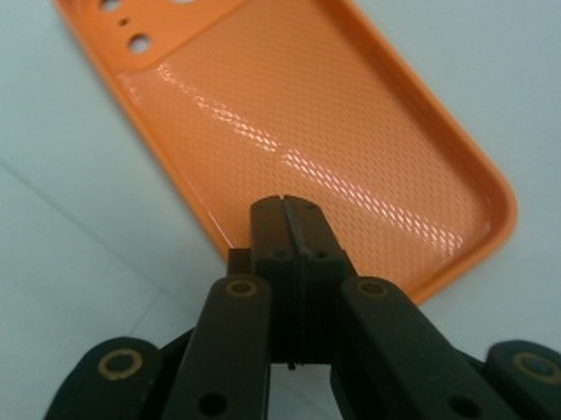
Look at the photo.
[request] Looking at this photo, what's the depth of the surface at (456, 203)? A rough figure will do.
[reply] The camera sees the surface at (456, 203) at a depth of 0.12 metres.
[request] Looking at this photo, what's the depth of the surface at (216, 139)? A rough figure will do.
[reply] The camera sees the surface at (216, 139) at a depth of 0.12 metres.
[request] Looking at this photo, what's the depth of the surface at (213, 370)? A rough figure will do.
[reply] The camera sees the surface at (213, 370) at a depth of 0.05 metres.
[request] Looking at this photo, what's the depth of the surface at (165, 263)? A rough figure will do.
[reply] The camera sees the surface at (165, 263) at a depth of 0.12 metres.
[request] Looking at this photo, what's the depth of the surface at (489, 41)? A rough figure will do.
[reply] The camera sees the surface at (489, 41) at a depth of 0.13 metres.
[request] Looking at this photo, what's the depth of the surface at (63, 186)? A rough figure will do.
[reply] The camera sees the surface at (63, 186) at a depth of 0.12 metres.
